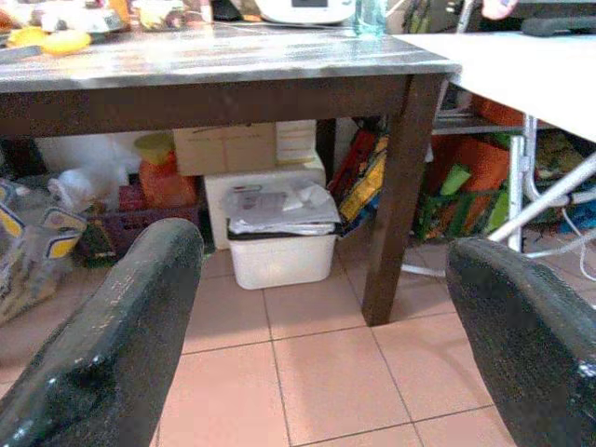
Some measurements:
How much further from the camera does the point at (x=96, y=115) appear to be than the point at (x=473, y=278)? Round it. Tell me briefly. 50 centimeters more distance.
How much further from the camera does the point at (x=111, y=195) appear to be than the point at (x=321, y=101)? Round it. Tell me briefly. 60 centimeters more distance.
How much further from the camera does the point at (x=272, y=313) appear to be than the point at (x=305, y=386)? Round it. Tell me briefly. 17 centimeters more distance.
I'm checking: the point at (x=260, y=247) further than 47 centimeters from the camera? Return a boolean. True
